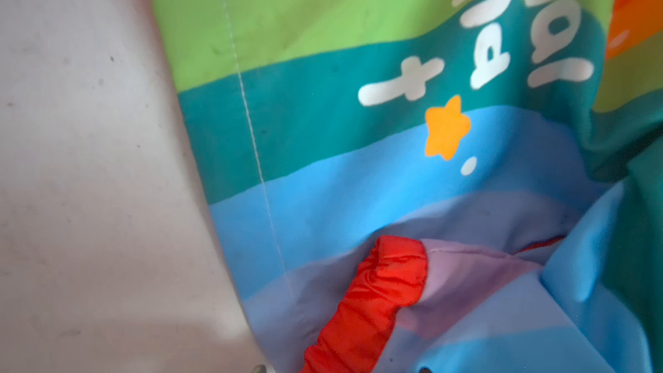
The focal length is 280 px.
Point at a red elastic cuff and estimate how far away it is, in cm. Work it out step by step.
Pixel: (366, 307)
Edges: (330, 320), (381, 353)
Span in the image = √((381 − 330)² + (353 − 320)²) = 61 px
Actual span ≈ 2.2 cm
Depth = focal length × actual span ÷ span in the image = 280 × 2.2 ÷ 61 = 10.1 cm
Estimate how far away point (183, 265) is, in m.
0.097
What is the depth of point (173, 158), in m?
0.093
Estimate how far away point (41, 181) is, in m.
0.080
